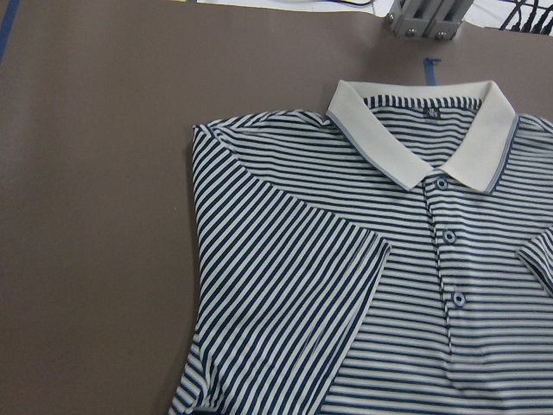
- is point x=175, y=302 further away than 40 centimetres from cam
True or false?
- false
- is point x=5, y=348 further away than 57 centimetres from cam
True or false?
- false
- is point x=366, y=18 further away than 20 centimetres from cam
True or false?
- true
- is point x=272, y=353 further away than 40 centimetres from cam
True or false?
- false
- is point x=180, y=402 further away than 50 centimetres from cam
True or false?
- false
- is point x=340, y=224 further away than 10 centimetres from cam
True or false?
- true
